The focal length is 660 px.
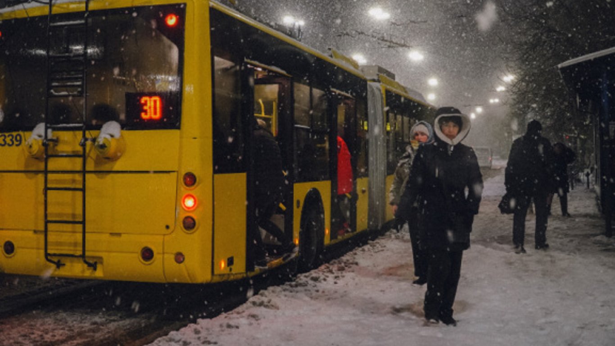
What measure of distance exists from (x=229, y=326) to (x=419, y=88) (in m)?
65.8

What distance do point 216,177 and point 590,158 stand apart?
30201 mm

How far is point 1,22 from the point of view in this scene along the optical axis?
714 centimetres

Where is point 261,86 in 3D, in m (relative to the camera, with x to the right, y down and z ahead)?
(-0.63, -1.17, 8.97)

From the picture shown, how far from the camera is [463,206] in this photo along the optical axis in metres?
6.21

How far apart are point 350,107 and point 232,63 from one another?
203 inches

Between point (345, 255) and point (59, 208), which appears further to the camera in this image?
point (345, 255)

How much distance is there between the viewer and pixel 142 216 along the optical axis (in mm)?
6363

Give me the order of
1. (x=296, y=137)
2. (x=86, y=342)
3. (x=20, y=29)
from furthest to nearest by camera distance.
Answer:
(x=296, y=137) > (x=20, y=29) > (x=86, y=342)

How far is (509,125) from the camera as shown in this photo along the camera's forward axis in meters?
72.8

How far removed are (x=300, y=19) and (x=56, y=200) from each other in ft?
105

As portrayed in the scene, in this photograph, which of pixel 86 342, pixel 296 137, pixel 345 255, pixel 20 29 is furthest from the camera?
pixel 345 255

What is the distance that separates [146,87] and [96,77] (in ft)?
1.92

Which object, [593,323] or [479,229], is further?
[479,229]

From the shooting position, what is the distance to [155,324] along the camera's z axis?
22.0ft

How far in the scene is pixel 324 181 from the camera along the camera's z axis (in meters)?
10.1

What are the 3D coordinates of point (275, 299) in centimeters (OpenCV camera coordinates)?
(-36, 143, 743)

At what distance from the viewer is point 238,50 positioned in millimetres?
7141

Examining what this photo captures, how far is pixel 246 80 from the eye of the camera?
7246mm

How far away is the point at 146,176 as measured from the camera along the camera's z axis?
635 centimetres

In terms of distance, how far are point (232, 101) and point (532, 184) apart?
602 centimetres

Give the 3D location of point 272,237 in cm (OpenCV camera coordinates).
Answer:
(-48, 87, 888)

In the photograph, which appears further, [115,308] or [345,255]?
[345,255]
